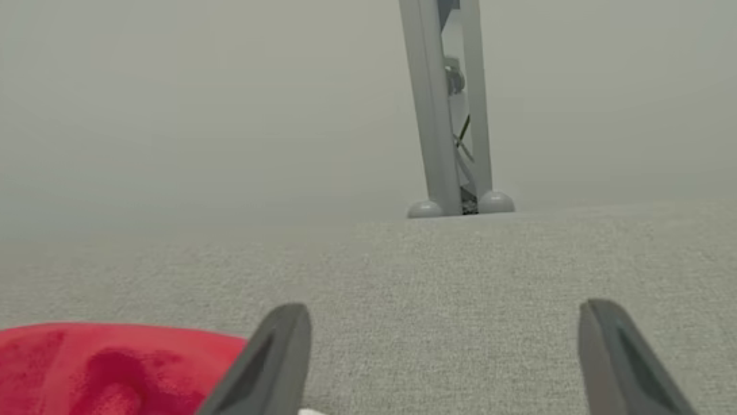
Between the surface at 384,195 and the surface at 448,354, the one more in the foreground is the surface at 448,354.
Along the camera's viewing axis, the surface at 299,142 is 71.3cm out.
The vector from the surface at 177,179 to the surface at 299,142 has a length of 14.4cm.
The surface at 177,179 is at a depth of 75.0cm.
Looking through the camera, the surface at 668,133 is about 65.2cm away.
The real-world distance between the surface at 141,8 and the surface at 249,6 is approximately 10.4cm.
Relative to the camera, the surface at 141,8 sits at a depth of 67.3cm.
